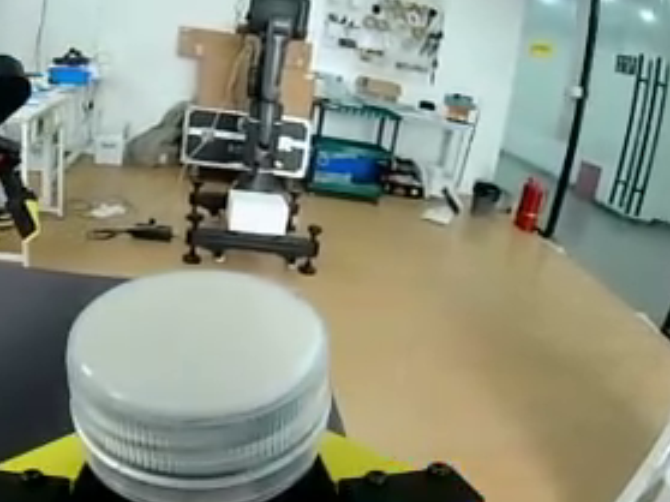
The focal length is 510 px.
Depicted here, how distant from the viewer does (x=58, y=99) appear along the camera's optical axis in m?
2.148

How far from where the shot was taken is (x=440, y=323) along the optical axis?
243.6 centimetres

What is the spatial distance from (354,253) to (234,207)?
831 mm

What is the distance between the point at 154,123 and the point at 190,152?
0.830m

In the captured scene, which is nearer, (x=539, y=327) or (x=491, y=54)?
(x=539, y=327)

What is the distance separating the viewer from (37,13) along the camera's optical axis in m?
3.394

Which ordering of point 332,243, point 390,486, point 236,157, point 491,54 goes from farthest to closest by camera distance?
1. point 491,54
2. point 236,157
3. point 332,243
4. point 390,486

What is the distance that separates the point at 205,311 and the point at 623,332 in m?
3.236

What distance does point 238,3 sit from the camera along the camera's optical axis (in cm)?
382.3

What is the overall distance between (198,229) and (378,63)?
2.633 m

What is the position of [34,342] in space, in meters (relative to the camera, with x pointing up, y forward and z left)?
(-0.108, 0.504, 0.340)

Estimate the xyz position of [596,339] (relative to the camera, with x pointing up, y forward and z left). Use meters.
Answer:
(-0.487, 2.583, -1.508)

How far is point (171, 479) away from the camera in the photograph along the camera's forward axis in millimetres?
68

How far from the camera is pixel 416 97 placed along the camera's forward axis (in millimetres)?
4510

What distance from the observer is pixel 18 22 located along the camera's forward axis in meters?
3.373

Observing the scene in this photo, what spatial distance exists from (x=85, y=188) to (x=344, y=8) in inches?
103.84

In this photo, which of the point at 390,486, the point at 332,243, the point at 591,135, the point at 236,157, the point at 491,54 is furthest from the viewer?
the point at 491,54

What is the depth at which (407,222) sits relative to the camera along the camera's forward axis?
3769mm

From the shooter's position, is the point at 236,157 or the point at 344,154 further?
the point at 344,154

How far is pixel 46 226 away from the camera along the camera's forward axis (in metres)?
2.478

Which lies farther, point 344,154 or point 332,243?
point 344,154

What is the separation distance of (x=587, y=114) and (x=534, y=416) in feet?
9.436

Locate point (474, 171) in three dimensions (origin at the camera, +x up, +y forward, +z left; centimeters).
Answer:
(77.4, 491.8, -141.0)
